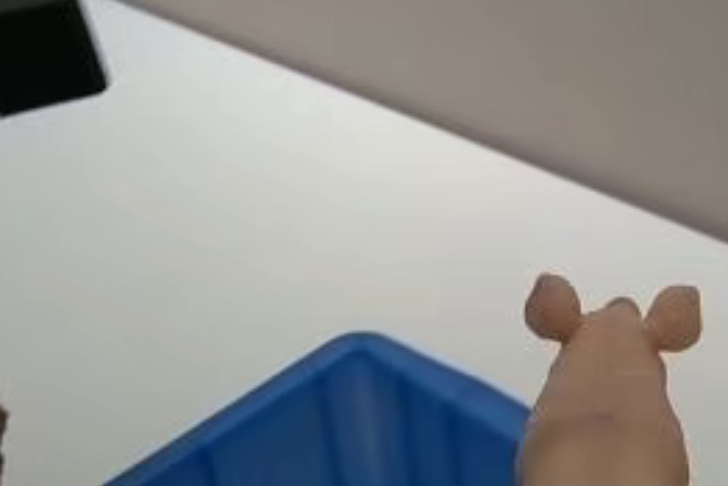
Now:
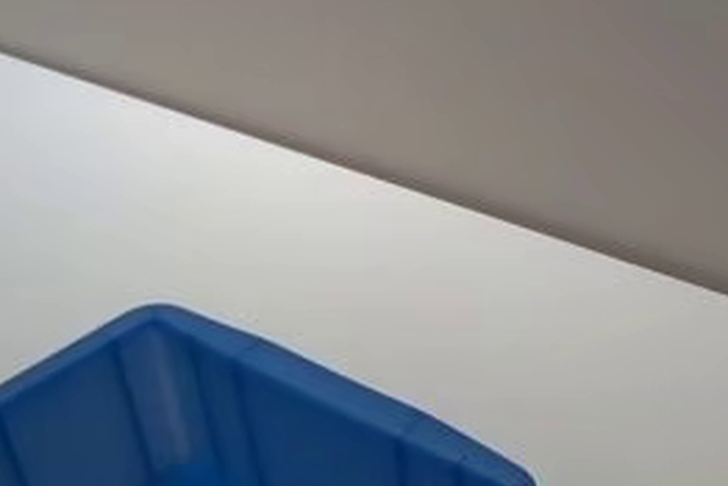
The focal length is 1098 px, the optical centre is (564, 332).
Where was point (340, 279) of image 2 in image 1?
[522, 287]
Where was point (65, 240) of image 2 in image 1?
[234, 228]
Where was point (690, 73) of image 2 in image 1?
out of view
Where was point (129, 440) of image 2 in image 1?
[326, 471]
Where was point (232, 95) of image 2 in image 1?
[400, 76]
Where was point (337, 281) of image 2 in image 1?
[519, 290]
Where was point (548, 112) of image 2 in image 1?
out of view
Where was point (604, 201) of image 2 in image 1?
out of view
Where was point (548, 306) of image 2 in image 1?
out of view
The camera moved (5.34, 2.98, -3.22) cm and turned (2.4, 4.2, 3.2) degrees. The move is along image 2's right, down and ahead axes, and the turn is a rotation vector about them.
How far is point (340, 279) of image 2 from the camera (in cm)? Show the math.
Same point in image 1: (522, 287)
Lens distortion: small
With the camera's turn undone = (522, 287) rotated by (-2.4, -4.2, -3.2) degrees = (440, 338)
Parallax in x = 440 - 340 = 100 px
Pixels from centre = 440 - 564 = -124 px
Depth = (focal length · move right - pixels from centre · move ahead) / parallax = (1098 · 5.34 - (-124) · (-3.22)) / 100 = (5863.32 - 399.28) / 100 = 5464.04 / 100 = 54.6 cm
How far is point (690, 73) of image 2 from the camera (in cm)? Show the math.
Same point in image 1: out of view, so can't triangulate
Depth ≈ 49.8 cm
